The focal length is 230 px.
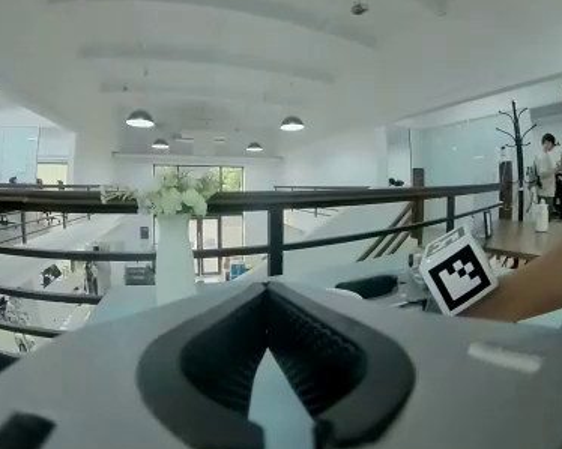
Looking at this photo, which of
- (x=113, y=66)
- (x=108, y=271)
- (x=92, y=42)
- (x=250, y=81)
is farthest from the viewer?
(x=108, y=271)

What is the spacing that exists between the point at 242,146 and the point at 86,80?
4289mm

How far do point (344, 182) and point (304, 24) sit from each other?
3.40 meters

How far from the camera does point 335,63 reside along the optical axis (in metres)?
4.01

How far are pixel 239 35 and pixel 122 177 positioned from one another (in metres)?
4.79

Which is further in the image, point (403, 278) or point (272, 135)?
point (272, 135)

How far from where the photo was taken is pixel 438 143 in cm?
439.4

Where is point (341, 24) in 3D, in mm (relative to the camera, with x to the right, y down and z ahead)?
(1098, -3240, 2823)

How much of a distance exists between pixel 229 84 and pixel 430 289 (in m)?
5.67

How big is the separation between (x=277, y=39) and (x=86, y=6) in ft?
10.55

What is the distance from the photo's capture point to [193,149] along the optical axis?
562.8cm

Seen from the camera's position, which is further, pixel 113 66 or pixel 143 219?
pixel 143 219

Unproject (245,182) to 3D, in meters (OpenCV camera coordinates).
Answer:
(-0.982, -1.161, 6.210)

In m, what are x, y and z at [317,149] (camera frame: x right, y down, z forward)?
(0.998, -1.955, 5.743)

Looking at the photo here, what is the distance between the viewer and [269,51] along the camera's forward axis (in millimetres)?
3566

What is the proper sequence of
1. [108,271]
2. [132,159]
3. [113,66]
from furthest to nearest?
[108,271] > [132,159] > [113,66]

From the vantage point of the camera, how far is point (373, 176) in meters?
4.38

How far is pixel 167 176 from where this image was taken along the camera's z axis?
41.2 cm

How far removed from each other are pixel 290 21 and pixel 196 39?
1.77m

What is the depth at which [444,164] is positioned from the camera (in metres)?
4.38

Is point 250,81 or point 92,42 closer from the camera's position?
point 92,42

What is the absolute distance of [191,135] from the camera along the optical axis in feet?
18.03

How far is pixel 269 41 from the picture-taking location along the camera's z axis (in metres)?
3.23
